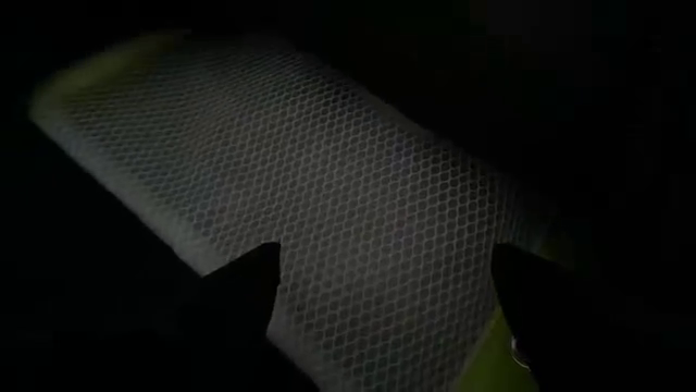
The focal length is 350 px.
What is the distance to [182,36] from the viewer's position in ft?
0.655

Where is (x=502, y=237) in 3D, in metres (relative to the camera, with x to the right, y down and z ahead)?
(0.063, 0.016, 0.145)

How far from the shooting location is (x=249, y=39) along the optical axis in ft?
0.638

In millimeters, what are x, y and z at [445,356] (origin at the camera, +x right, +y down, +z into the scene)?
(36, 59, 132)

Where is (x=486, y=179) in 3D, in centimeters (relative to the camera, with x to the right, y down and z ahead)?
(5.9, -0.8, 15.2)

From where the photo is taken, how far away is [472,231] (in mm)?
148

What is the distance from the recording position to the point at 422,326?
13.7 centimetres

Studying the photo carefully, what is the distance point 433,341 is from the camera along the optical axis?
0.134 metres

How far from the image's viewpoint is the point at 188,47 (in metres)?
0.196

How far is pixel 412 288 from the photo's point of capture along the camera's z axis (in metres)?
0.142

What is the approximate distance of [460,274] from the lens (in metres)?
0.143

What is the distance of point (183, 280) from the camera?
155 mm
